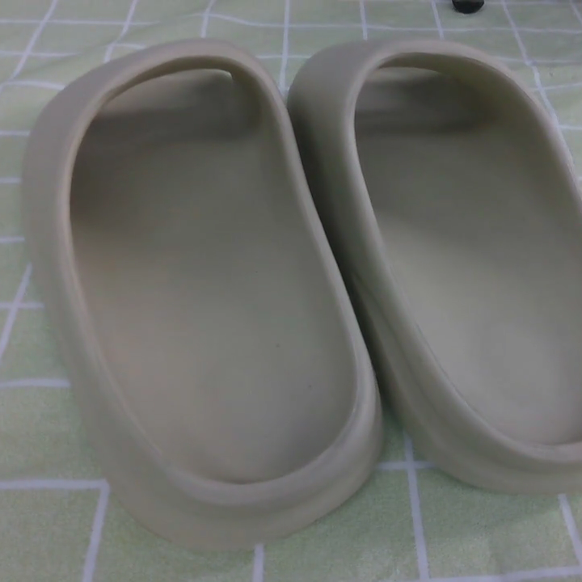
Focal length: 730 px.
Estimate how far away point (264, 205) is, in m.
0.288
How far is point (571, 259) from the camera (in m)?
0.273
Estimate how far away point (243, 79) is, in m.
0.277
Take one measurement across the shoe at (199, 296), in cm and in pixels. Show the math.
Real span ≈ 9.2 cm
Endpoints: (57, 344), (330, 253)
Span in pixels = √((330 - 57)² + (344 - 253)²) = 288 px
